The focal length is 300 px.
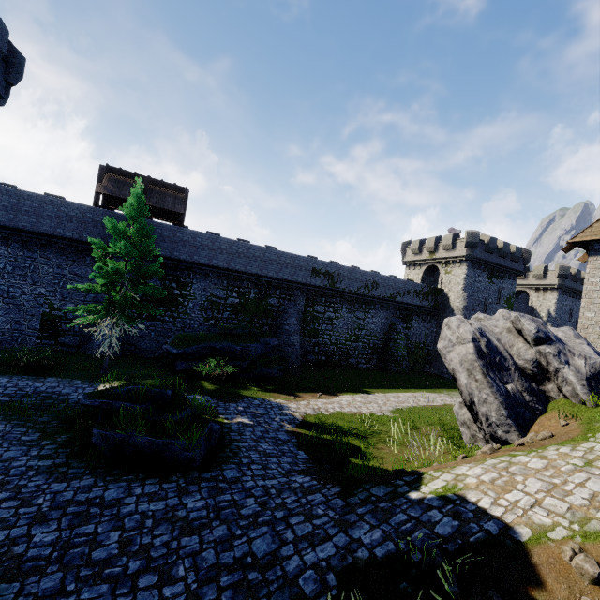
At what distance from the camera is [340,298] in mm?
31219

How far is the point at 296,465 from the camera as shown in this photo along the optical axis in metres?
9.55

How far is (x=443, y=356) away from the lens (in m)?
11.7

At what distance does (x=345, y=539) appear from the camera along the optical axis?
572 cm

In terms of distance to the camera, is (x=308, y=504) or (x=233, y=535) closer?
(x=233, y=535)

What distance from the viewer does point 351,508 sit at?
21.5 ft

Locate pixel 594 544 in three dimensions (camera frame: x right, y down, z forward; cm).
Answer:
(465, 385, 473)

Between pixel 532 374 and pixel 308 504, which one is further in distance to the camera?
pixel 532 374

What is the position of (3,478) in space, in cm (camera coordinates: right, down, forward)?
(-728, 438, 736)

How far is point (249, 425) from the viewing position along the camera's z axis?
12609mm

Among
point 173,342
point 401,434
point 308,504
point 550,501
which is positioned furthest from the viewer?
point 173,342

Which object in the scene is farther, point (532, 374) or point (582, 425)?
point (532, 374)

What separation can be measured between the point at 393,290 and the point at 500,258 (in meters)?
14.7

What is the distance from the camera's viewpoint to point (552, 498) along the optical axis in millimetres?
5664

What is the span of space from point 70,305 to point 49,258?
3493 mm

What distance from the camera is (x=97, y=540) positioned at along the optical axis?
5883 millimetres

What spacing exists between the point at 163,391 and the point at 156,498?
383 cm

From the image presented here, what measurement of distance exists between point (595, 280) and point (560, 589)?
13351 mm

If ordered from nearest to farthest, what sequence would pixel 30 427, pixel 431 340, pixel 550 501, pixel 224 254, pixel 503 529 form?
1. pixel 503 529
2. pixel 550 501
3. pixel 30 427
4. pixel 224 254
5. pixel 431 340

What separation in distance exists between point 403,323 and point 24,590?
34.5 meters

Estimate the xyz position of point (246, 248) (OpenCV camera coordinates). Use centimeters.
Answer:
(-472, -447, 2627)

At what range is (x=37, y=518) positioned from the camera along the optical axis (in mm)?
6199

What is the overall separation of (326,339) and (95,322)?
66.7 ft
